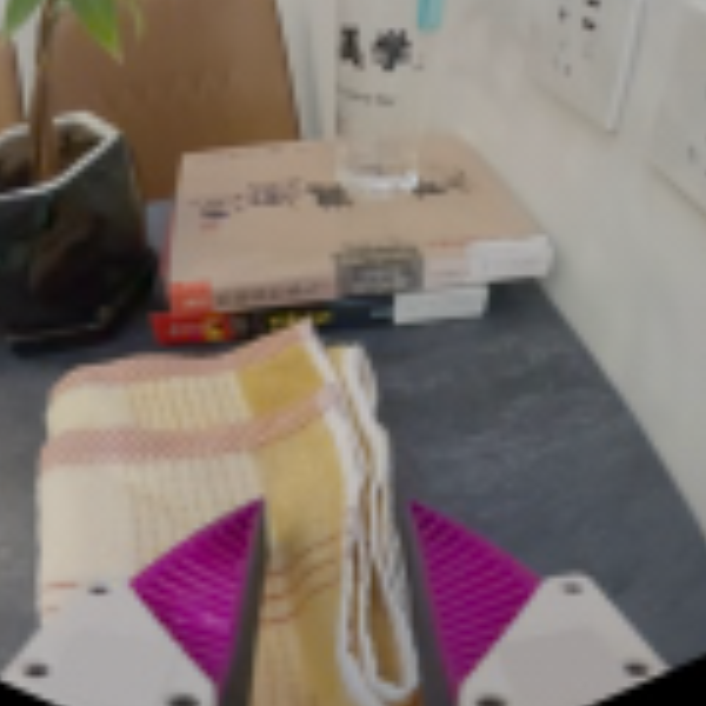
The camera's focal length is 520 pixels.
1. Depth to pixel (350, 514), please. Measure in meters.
approximately 0.189 meters
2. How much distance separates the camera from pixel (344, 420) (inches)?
approximately 8.7 inches
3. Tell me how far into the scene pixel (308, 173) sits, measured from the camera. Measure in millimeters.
approximately 355 millimeters
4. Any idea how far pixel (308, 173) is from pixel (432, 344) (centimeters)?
approximately 15.3 centimeters
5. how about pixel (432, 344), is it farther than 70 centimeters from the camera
no
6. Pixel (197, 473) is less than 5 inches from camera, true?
no
